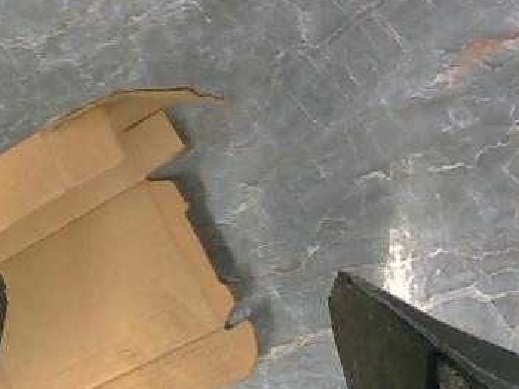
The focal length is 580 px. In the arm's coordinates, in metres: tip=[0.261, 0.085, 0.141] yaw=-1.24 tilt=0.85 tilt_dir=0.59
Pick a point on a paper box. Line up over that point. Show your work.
Paper box: at (88, 291)
Going straight down, the gripper lands at: (242, 236)
Gap right in the picture ≈ -0.079 m
Gap up in the picture ≈ -0.030 m
Picture right, in the arm's axes = (cos(yaw), sin(yaw)) = (cos(-1.24), sin(-1.24)) = (0.325, -0.946)
Picture up, in the arm's axes = (-sin(yaw), cos(yaw)) = (0.946, 0.325)
Move = gap right * picture right + gap up * picture up = -0.079 * (0.325, -0.946) + (-0.030) * (0.946, 0.325) = (-0.054, 0.065) m
Target = tip + move = (0.261, 0.085) + (-0.054, 0.065) = (0.207, 0.150) m
Length of the move = sqrt((-0.054)^2 + 0.065^2) = 0.085 m
Lined up before the move (within 0.02 m)? 0.085 >= 0.02, so no
